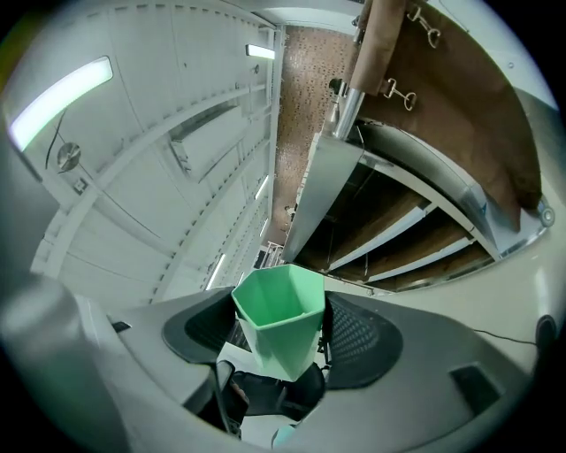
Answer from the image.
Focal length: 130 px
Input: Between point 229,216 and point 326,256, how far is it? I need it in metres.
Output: approx. 3.709 metres
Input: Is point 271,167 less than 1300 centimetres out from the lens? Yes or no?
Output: yes
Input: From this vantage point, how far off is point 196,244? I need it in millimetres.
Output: approx. 2851 millimetres
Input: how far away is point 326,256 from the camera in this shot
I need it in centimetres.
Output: approx. 87.5 centimetres
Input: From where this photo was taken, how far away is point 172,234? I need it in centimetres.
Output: approx. 199.5 centimetres
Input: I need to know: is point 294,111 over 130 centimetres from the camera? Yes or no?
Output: yes
